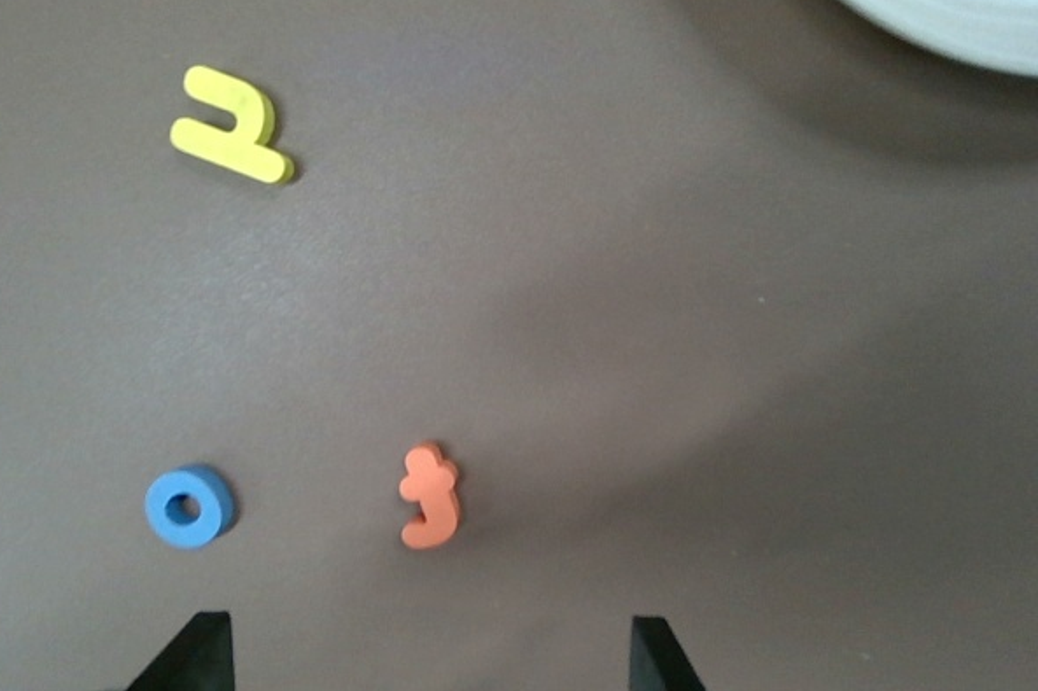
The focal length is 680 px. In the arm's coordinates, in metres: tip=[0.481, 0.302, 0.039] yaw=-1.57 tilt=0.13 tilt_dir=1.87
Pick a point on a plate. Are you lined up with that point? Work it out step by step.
Plate: at (965, 11)
Spot straight below the gripper: (464, 554)
Offset right in the image ≈ 0.123 m
Offset up in the image ≈ 0.145 m
Image right, in the arm's axes = (cos(yaw), sin(yaw)) = (cos(-1.57), sin(-1.57)) = (0.001, -1.000)
Image up, in the arm's axes = (-sin(yaw), cos(yaw)) = (1.000, 0.001)
Move = offset right * image right + offset up * image up = 0.123 * (0.001, -1.000) + 0.145 * (1.000, 0.001) = (0.145, -0.123) m
Goal = tip + move = (0.481, 0.302) + (0.145, -0.123) = (0.626, 0.179) m
Distance to move = sqrt(0.145^2 + (-0.123)^2) = 0.190 m
Lined up (within 0.02 m)? 0.190 >= 0.02, so no
